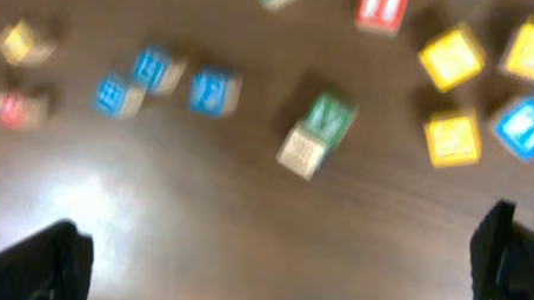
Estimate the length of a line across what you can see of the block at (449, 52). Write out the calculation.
True size ≈ 3.5 cm
Edge pixels: (440, 37), (467, 79)
Size in the image = √((467 - 440)² + (79 - 37)²) = 50 px
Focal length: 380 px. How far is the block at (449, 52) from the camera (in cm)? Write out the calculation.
Depth = focal length × true size / size in the image = 380 × 3.5 / 50 = 26.6 cm
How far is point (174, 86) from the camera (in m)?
0.38
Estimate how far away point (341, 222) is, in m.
0.33
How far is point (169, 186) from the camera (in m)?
0.39
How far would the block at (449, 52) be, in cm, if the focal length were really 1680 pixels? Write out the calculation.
Depth = focal length × true size / size in the image = 1680 × 3.5 / 50 = 117.6 cm
